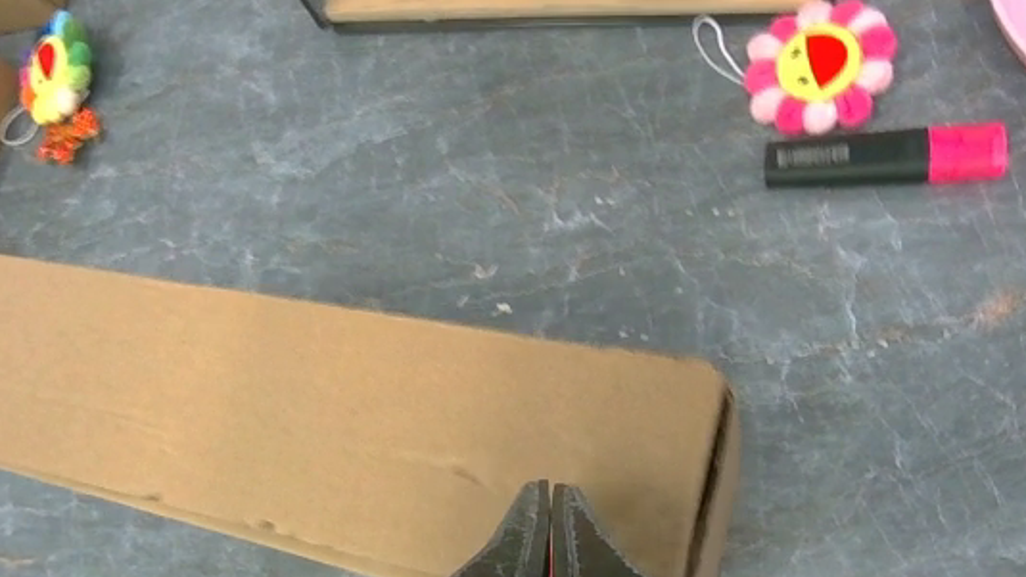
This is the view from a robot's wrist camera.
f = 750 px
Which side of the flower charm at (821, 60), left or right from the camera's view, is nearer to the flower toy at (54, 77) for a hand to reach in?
left
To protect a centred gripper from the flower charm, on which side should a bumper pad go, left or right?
right
